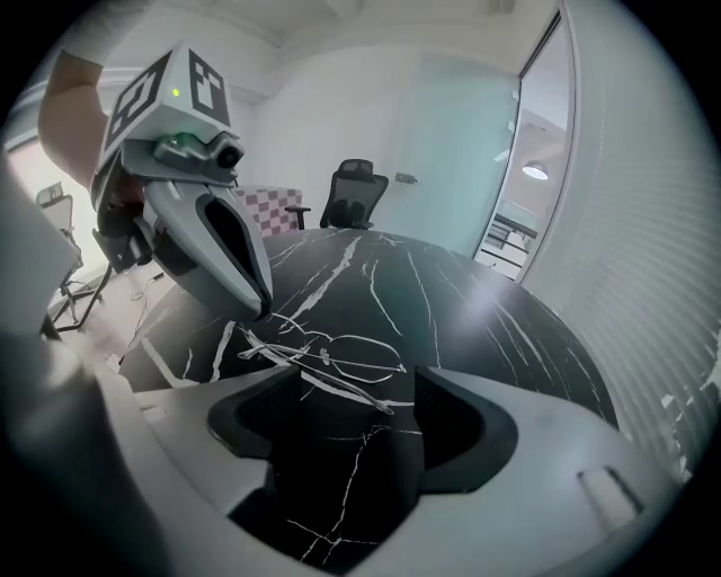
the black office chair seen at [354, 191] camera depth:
136.7 cm.
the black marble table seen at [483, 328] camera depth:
21.1 cm.
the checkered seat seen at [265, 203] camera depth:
107.1 cm.
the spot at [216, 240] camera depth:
8.2 cm.
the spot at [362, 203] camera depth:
135.9 cm.
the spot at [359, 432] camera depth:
9.7 cm.
